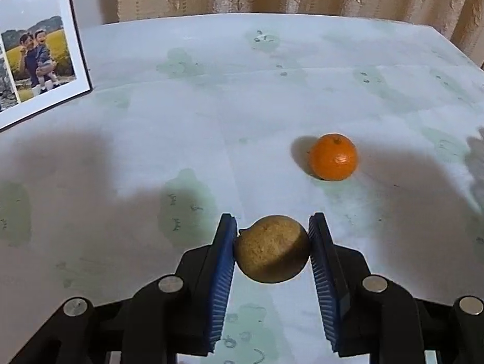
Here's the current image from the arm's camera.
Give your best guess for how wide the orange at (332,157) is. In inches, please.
Roughly 1.6 inches

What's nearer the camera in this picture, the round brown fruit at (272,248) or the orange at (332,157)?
The round brown fruit

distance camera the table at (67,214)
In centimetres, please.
Roughly 20.1 centimetres

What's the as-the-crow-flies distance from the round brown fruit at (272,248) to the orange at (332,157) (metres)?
Roughly 0.153 metres

